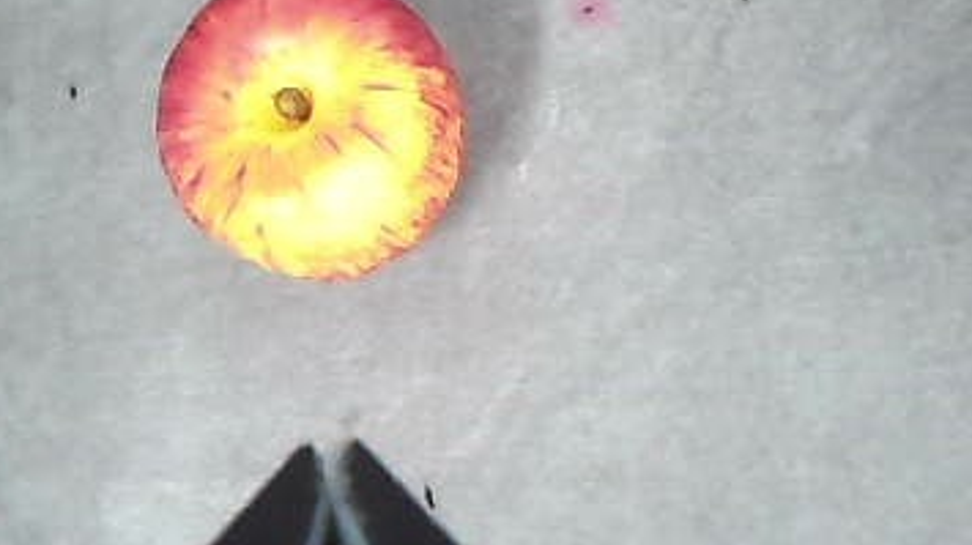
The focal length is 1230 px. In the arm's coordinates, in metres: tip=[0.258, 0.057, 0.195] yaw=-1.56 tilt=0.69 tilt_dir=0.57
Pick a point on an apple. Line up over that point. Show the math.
Apple: at (310, 119)
Going straight down, the gripper lands at: (633, 485)
Offset right in the picture ≈ -0.058 m
Offset up in the picture ≈ 0.081 m
Picture right, in the arm's axes = (cos(yaw), sin(yaw)) = (cos(-1.56), sin(-1.56)) = (0.011, -1.000)
Picture up, in the arm's axes = (-sin(yaw), cos(yaw)) = (1.000, 0.011)
Move = offset right * picture right + offset up * picture up = -0.058 * (0.011, -1.000) + 0.081 * (1.000, 0.011) = (0.080, 0.059) m
Target = tip + move = (0.258, 0.057) + (0.080, 0.059) = (0.338, 0.116) m
Distance to move = sqrt(0.080^2 + 0.059^2) = 0.099 m
Lined up before moving (within 0.02 m)? 0.099 >= 0.02, so no
